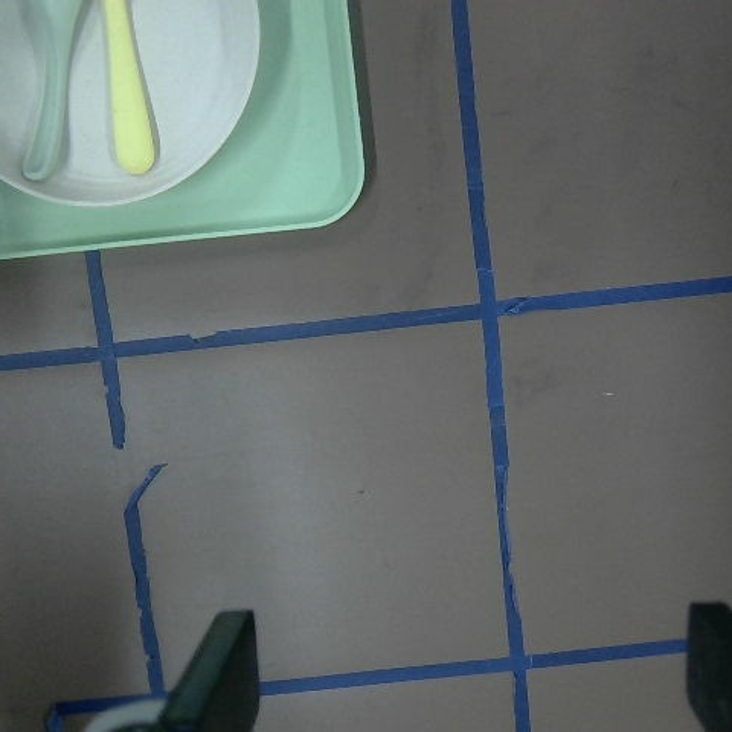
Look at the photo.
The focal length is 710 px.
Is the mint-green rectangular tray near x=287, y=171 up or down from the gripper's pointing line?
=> up
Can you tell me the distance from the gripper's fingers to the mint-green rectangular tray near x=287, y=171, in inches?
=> 13.4 inches
